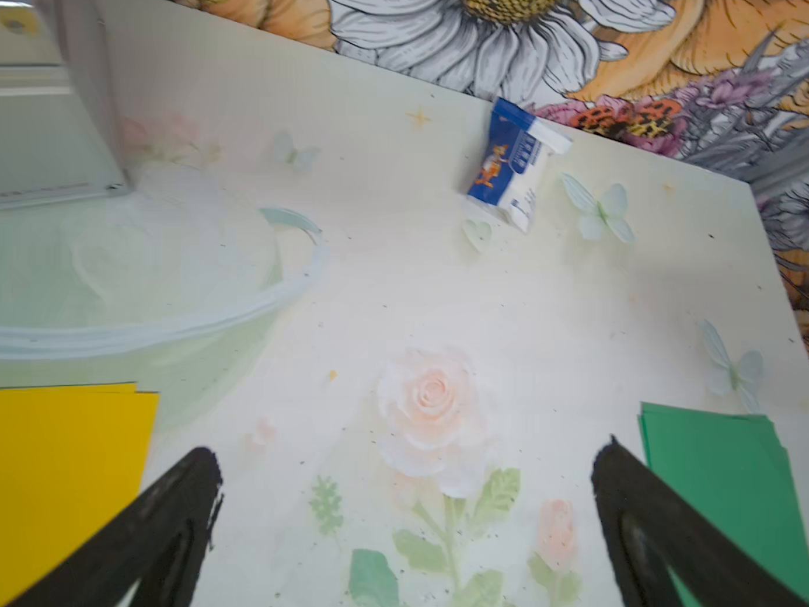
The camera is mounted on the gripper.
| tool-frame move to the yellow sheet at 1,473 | 234 mm to the left / 120 mm down / 84 mm forward |
